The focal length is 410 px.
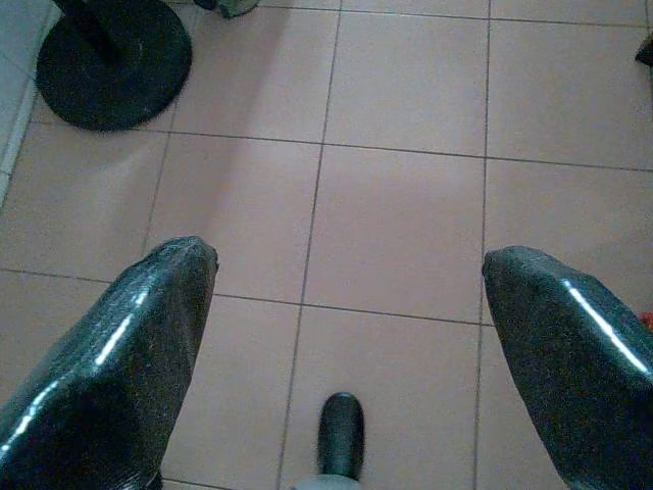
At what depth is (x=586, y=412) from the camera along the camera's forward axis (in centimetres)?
6.4

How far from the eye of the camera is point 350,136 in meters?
0.783

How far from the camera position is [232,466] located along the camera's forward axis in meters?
0.644

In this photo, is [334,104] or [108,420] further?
[334,104]

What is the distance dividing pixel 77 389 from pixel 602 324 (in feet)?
0.248

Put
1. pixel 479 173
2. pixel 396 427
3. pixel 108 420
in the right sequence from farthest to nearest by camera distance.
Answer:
pixel 479 173 → pixel 396 427 → pixel 108 420

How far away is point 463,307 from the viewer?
69.1cm

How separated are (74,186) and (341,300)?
21.95 inches

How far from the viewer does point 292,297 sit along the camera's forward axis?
711 mm

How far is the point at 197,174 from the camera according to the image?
78.4cm

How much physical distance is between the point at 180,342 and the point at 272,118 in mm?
771

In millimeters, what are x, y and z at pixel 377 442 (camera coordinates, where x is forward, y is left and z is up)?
(642, -77, -316)

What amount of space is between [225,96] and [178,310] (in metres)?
0.819

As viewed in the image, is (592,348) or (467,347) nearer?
(592,348)

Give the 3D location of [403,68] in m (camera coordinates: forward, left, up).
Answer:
(0.812, -0.149, 0.334)

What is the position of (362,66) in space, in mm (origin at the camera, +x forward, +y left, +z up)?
(818, -69, 340)

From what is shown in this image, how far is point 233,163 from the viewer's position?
784 millimetres

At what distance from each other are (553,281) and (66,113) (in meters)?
0.956

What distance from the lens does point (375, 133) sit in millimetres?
782

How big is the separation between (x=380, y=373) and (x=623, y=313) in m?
0.640

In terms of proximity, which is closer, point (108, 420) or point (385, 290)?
point (108, 420)

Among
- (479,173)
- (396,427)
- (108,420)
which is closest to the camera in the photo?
(108,420)

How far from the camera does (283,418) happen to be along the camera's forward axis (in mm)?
659
